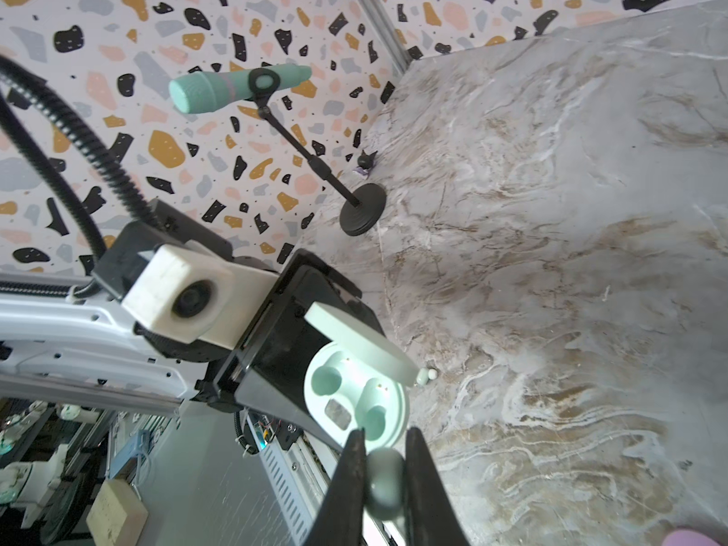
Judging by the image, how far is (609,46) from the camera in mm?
425

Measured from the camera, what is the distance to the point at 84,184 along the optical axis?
58.7cm

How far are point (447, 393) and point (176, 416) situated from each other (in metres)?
0.693

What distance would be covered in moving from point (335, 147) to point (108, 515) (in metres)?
0.918

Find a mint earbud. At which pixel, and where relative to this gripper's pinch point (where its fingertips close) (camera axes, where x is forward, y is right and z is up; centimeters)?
[383, 482], offset (-1.5, -0.1, -0.1)

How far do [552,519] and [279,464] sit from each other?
1.258 feet

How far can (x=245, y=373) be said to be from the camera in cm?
18.4

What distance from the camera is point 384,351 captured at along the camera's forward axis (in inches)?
4.79

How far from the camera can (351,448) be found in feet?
0.272

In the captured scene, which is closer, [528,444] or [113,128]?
[528,444]

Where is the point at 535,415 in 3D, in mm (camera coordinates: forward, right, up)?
(300, 176, -136)

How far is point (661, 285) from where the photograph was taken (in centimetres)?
27.6

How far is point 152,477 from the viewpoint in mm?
716

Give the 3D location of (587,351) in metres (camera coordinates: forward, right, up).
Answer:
(0.293, 0.226, -0.074)

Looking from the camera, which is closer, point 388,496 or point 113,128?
point 388,496

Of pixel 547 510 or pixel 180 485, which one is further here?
pixel 180 485

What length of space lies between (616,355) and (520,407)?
104mm

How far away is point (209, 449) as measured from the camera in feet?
2.051
